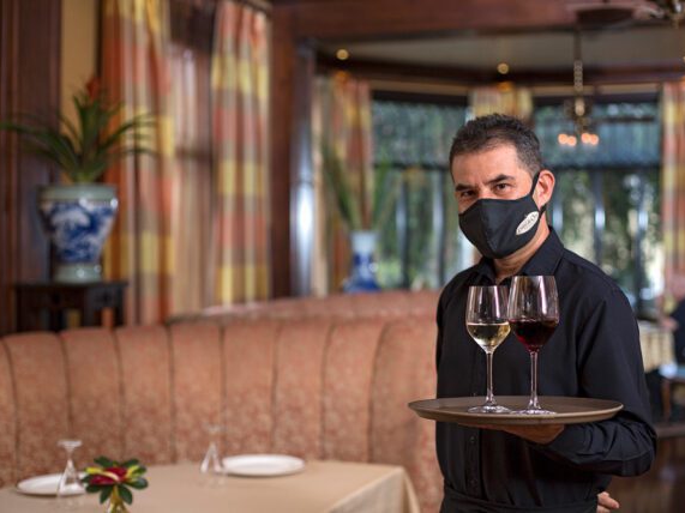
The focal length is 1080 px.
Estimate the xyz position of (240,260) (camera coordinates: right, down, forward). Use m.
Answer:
(-0.71, 0.03, 7.54)

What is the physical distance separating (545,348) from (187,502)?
1187 millimetres

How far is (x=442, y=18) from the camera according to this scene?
789cm

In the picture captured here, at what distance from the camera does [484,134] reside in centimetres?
194

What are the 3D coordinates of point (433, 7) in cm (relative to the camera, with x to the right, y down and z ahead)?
(67, -182, 789)

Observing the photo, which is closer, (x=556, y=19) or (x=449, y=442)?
(x=449, y=442)

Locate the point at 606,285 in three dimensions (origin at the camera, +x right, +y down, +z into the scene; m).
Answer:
(0.47, 0.05, 1.91)

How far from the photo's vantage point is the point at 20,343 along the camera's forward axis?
12.3ft

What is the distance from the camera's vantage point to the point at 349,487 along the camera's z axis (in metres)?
3.00

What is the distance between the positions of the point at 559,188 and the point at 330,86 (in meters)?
3.21

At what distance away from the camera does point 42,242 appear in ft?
15.4

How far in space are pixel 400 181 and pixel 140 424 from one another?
819 centimetres

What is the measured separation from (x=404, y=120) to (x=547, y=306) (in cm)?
1036

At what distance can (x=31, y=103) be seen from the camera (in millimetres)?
4674

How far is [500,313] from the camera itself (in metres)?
1.87

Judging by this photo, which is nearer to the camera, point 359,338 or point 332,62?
point 359,338

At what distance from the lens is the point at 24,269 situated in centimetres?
461

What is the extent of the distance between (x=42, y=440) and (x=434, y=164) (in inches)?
347

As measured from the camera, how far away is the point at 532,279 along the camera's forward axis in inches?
71.6

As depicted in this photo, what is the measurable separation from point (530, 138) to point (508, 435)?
54cm

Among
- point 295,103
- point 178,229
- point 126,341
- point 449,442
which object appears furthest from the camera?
point 295,103

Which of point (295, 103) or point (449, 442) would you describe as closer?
point (449, 442)

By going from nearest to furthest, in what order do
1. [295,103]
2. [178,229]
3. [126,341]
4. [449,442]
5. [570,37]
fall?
[449,442] → [126,341] → [178,229] → [295,103] → [570,37]
